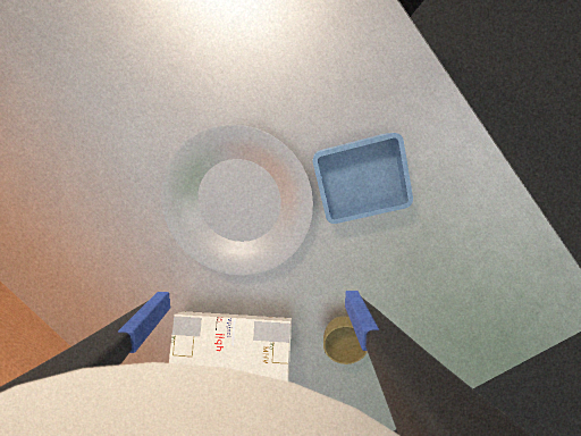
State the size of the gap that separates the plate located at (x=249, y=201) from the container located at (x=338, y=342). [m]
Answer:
approx. 0.120 m
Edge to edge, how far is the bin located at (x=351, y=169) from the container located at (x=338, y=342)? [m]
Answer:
approx. 0.151 m
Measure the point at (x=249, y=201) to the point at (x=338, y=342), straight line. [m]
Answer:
approx. 0.254 m
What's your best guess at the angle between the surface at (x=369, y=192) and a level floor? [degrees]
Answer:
approx. 0°
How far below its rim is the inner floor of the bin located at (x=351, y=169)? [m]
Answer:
approx. 0.026 m
